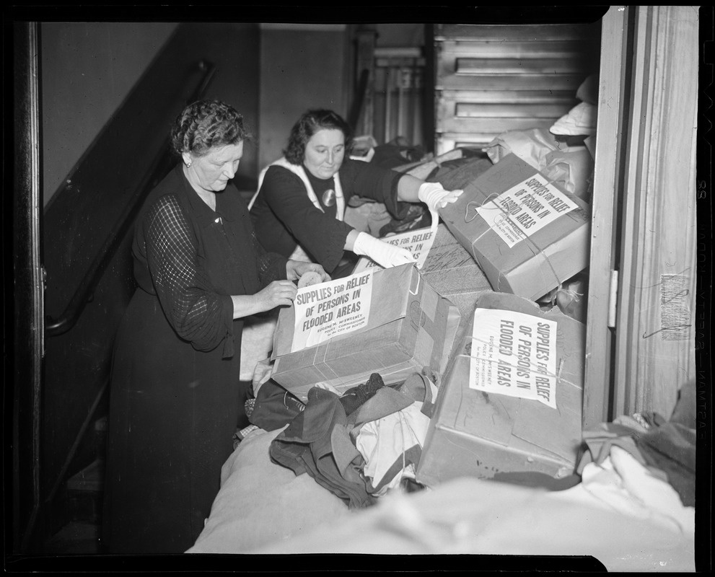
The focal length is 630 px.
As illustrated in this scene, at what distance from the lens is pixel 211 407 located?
80.0 inches

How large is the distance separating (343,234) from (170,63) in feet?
5.57

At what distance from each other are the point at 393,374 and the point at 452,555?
480mm

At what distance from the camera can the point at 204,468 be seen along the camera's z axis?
2023 mm

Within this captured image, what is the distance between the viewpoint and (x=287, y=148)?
2.43 meters

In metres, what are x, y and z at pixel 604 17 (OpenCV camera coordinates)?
(0.64, -0.70, 1.65)

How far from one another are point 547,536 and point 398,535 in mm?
369

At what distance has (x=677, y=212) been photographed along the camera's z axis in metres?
1.58

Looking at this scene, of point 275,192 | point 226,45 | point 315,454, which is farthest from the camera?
point 226,45

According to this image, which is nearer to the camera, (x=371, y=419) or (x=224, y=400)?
(x=371, y=419)

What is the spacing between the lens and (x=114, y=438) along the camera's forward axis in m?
2.01

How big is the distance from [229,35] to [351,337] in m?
3.31

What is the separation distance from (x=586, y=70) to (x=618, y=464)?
202 cm

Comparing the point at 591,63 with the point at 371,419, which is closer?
the point at 371,419

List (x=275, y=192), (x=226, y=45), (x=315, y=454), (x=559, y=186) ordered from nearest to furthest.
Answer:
(x=315, y=454)
(x=559, y=186)
(x=275, y=192)
(x=226, y=45)

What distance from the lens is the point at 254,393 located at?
82.4 inches

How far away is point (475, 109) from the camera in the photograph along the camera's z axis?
11.1 feet

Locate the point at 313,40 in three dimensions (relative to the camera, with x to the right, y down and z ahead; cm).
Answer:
(-36, -204, 519)

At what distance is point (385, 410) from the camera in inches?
64.1

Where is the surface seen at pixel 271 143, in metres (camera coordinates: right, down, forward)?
(-0.70, -1.18, 5.17)

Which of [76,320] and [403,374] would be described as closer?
[403,374]

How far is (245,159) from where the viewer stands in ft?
15.1

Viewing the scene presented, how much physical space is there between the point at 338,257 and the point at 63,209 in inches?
38.7
